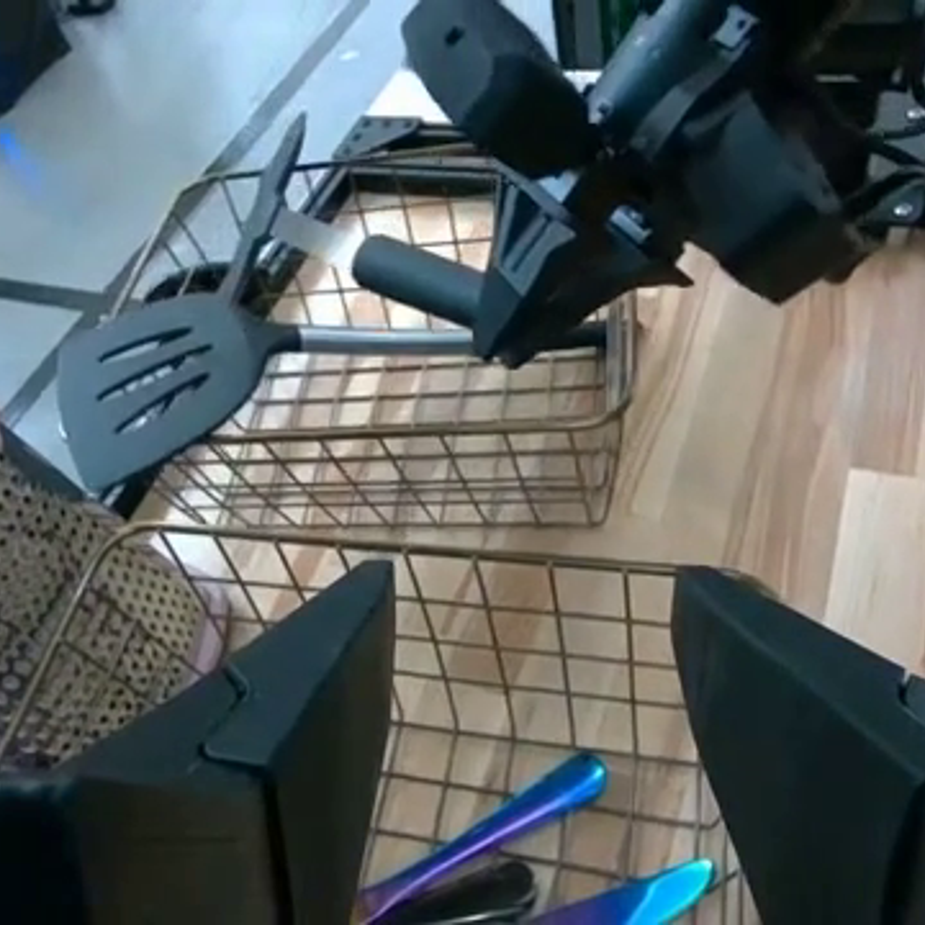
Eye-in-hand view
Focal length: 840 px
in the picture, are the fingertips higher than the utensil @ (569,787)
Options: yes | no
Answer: yes
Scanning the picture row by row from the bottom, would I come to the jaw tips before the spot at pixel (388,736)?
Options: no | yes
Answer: no
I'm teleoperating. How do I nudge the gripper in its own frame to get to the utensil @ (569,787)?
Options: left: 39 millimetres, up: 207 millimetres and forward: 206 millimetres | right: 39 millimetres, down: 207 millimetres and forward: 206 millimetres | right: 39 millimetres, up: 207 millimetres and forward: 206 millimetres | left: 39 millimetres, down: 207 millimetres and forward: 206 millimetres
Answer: right: 39 millimetres, down: 207 millimetres and forward: 206 millimetres
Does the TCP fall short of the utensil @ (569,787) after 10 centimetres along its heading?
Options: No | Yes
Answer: Yes
